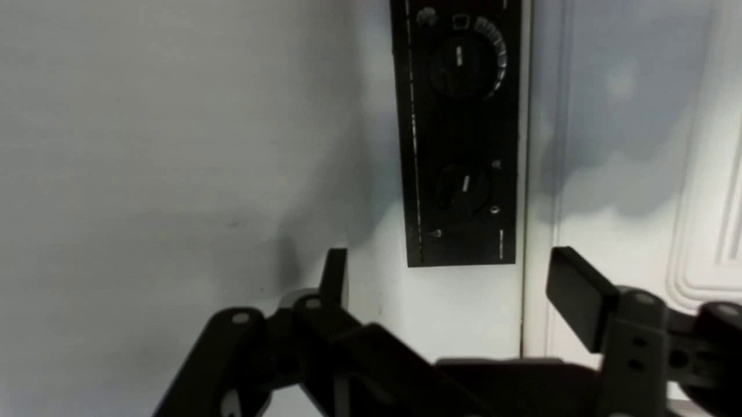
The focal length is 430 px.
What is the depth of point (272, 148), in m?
0.14
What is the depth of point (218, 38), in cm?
11.8
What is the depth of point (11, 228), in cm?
8.5
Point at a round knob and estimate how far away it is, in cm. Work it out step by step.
Pixel: (462, 67)
Edges: (429, 66), (496, 66)
Size in pixels = 496 - 429 = 67 px
Real size ≈ 2.7 cm
Depth = focal length × real size / size in pixels = 430 × 2.7 / 67 = 17.3 cm
